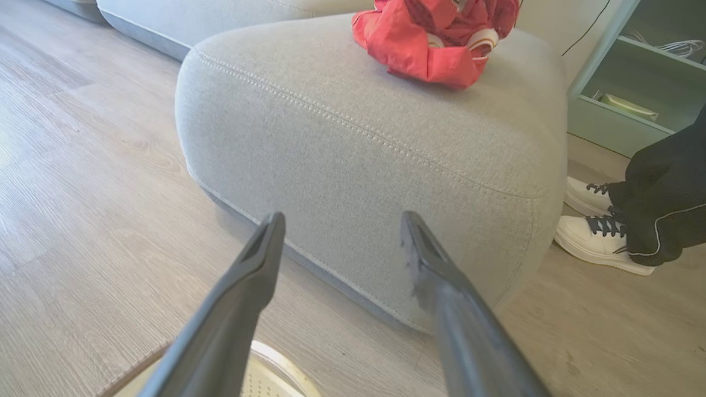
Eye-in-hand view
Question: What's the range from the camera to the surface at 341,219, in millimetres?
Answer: It's 360 millimetres away.

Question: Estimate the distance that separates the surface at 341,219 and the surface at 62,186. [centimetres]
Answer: Around 64 centimetres, point to point.

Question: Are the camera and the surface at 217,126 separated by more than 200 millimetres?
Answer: Yes

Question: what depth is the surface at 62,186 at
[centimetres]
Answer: Around 59 centimetres.

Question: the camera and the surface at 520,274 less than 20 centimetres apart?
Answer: No

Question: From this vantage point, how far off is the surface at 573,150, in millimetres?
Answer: I'd say 1207 millimetres.

